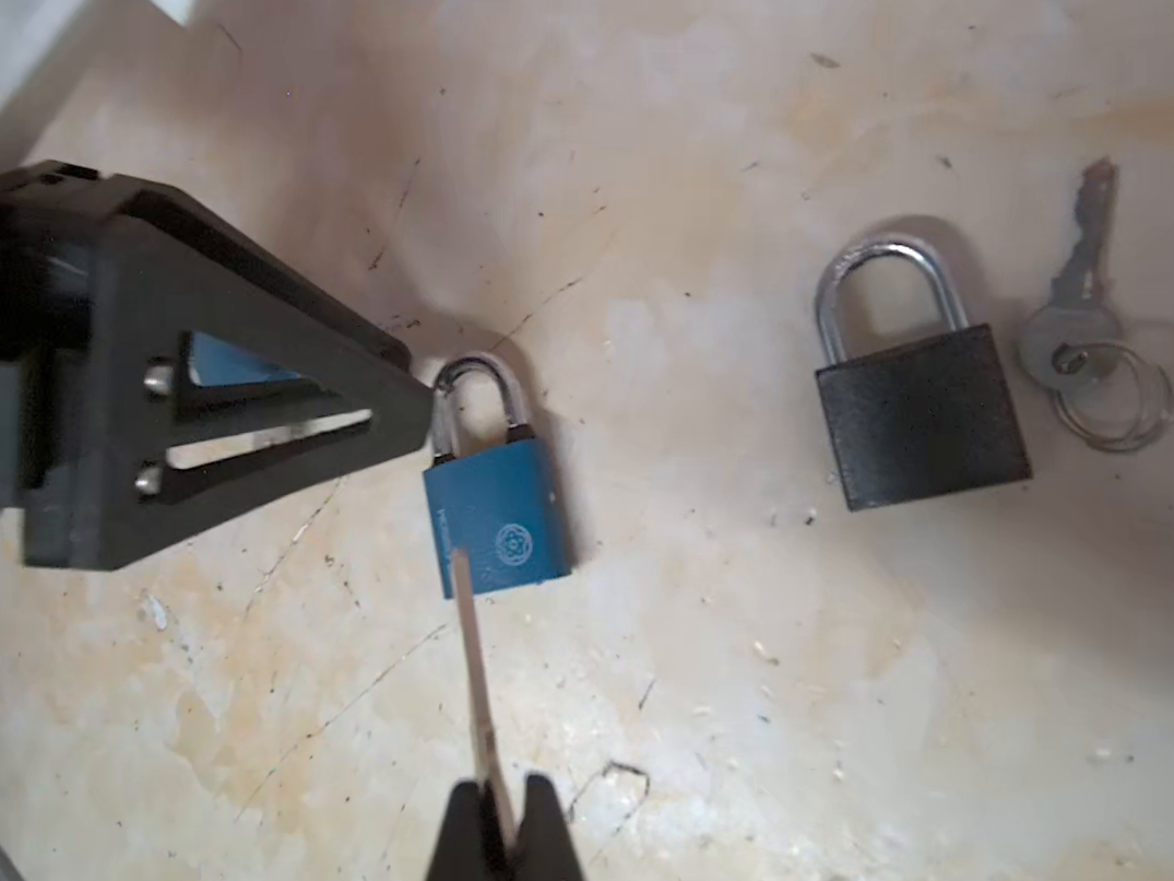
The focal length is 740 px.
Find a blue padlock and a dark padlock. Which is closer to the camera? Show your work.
Blue padlock: at (491, 492), depth ≈ 19.2 cm
Dark padlock: at (922, 419), depth ≈ 14.1 cm
Comparison: 14.1 < 19.2
Closer to the camera: dark padlock
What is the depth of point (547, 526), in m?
0.186
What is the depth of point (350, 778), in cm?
23.5
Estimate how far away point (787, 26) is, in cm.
16.8
